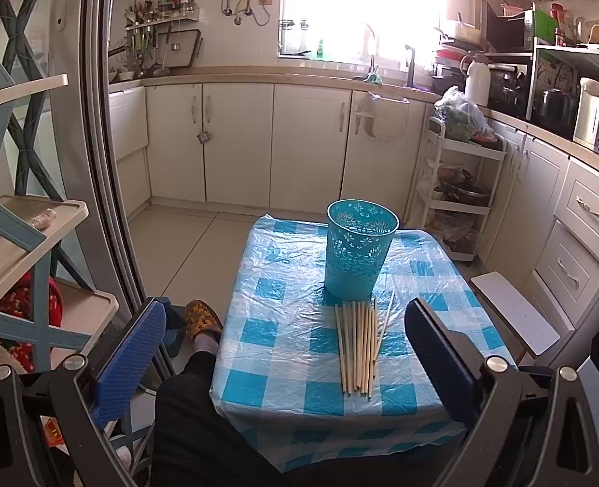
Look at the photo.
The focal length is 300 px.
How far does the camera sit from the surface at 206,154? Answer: 147.1cm.
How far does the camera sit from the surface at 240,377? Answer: 39.6cm.
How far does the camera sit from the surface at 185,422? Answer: 34.0cm.
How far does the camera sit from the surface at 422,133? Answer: 130.8cm.
